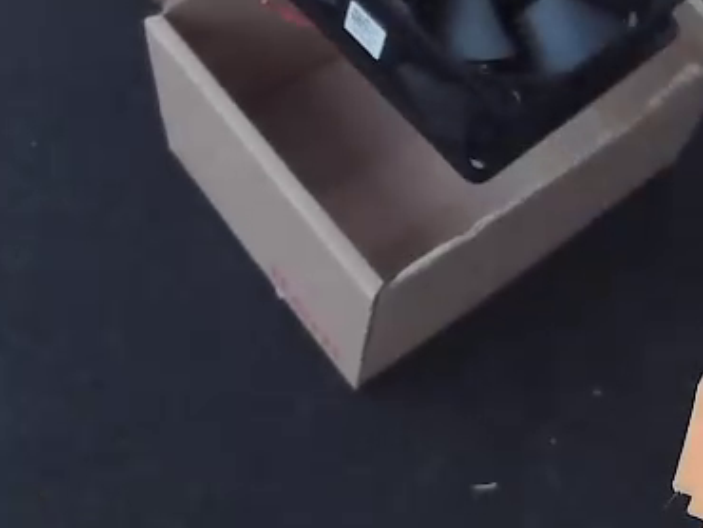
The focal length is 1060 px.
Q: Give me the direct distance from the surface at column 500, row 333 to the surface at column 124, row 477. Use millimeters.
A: 151 mm
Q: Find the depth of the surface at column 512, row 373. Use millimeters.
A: 391 mm
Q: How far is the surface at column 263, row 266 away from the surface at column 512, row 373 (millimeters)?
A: 103 mm
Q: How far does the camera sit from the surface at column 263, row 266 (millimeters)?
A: 400 mm
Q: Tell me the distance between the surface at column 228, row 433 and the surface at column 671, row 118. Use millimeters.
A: 199 mm
